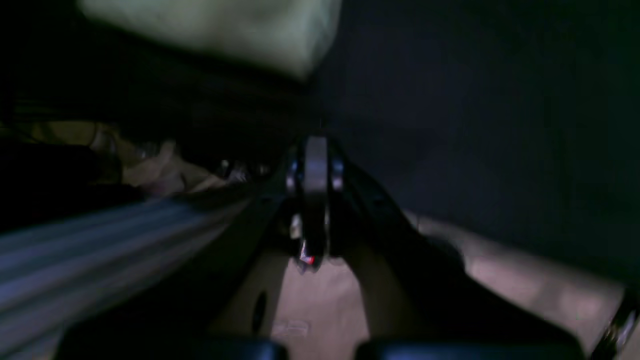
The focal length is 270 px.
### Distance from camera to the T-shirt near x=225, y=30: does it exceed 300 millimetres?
no

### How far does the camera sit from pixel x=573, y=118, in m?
Estimated at 0.158 metres.

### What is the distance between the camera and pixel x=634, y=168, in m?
0.152 metres.

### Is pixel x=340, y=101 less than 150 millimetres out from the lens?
no

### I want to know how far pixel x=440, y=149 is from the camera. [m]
Around 0.180 metres.

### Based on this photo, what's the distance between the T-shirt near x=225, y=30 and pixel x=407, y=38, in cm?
Around 13.1 centimetres, point to point.

